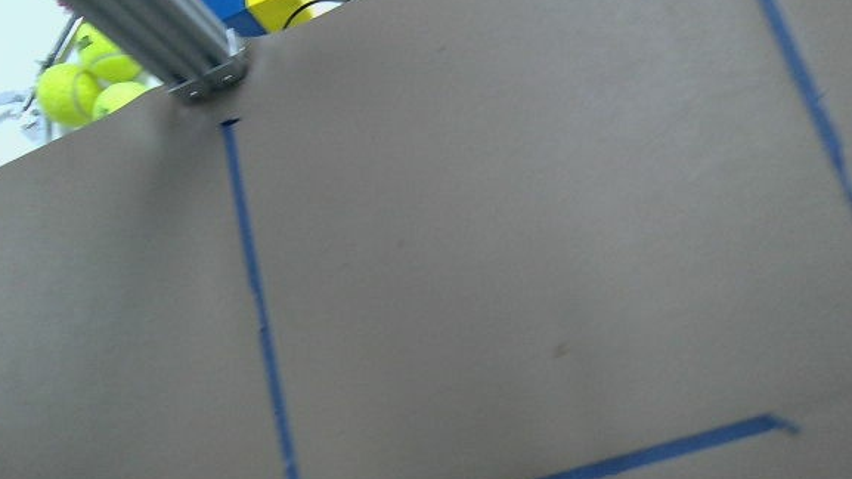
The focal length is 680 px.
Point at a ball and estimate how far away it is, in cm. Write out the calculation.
Location: (68, 89)
Opposite edges: (56, 122), (76, 65)
Size in the image = sqrt((76 - 56)^2 + (122 - 65)^2) = 60 px
Physical size ≈ 6.5 cm
Distance = focal length * physical size / size in the image = 680 * 6.5 / 60 = 73.7 cm
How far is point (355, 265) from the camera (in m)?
0.50
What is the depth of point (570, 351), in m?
0.44
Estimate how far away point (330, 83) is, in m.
0.54
